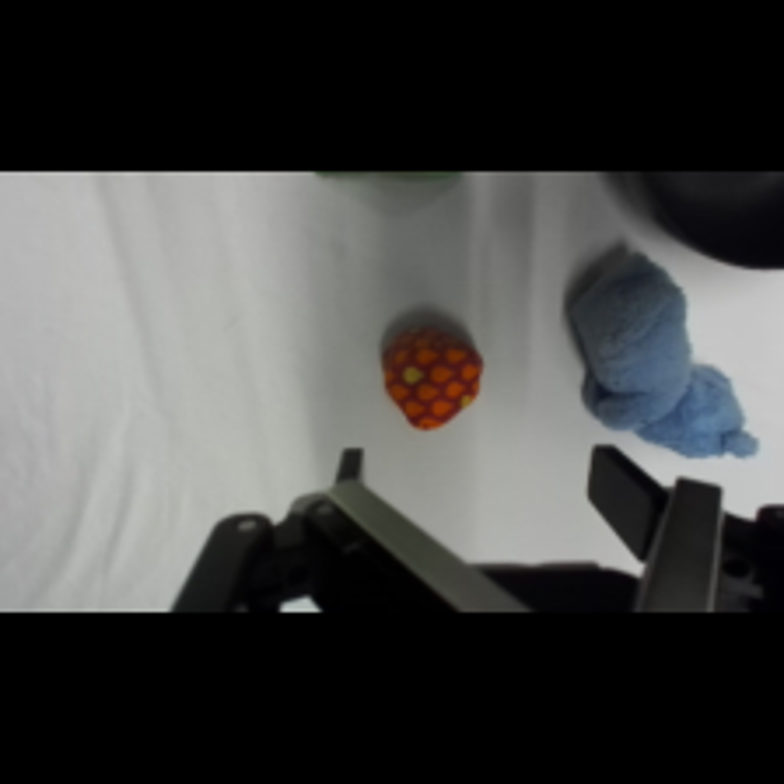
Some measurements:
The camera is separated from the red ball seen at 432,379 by 27.8 centimetres.
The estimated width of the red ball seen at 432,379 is 6.9 centimetres.
